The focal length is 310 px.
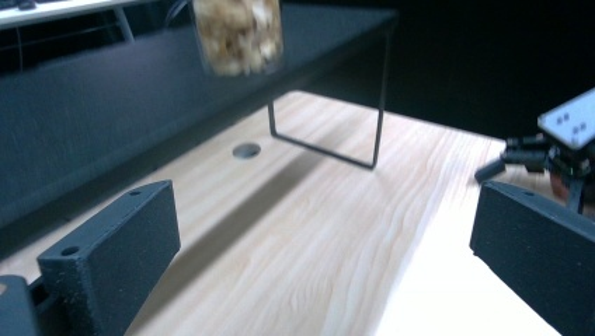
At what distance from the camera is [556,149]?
0.394 meters
